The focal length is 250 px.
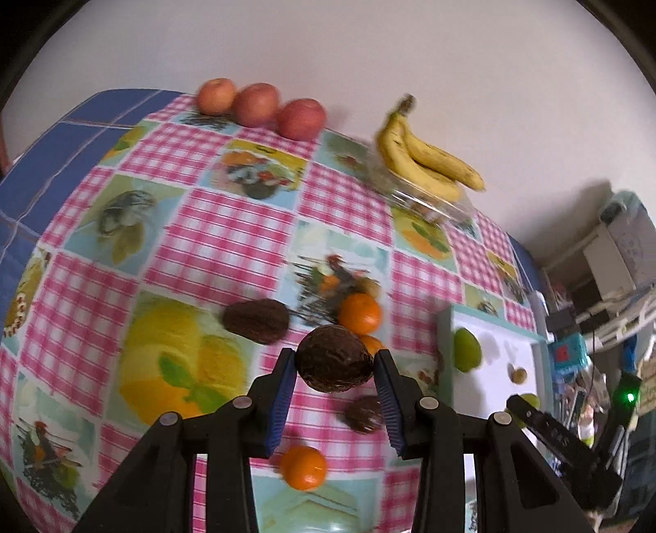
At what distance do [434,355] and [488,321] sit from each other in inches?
4.44

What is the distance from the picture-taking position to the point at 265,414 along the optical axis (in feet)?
0.224

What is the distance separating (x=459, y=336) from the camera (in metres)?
0.256

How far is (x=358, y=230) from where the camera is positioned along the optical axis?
0.296 m

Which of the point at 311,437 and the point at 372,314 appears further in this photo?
the point at 372,314

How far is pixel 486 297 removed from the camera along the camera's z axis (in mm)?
350

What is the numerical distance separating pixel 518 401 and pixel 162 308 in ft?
1.100

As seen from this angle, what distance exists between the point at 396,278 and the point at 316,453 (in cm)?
21.0

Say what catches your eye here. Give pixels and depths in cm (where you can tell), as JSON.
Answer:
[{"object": "teal box", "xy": [568, 355]}, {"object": "dark brown avocado", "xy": [332, 358], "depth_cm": 10.6}, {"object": "clear plastic box", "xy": [426, 202]}]

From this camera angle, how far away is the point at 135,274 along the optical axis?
176mm

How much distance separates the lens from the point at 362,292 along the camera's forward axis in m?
0.246

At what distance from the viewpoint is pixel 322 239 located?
27.2 cm

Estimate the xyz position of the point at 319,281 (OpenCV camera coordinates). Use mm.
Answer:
(-13, -7, 251)

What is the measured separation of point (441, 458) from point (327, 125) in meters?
0.501

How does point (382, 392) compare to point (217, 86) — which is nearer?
point (382, 392)

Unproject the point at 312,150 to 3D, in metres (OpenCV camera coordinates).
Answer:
(-0.031, -0.218, 0.356)

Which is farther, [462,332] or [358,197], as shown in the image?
[358,197]

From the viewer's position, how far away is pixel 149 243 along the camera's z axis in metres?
0.193
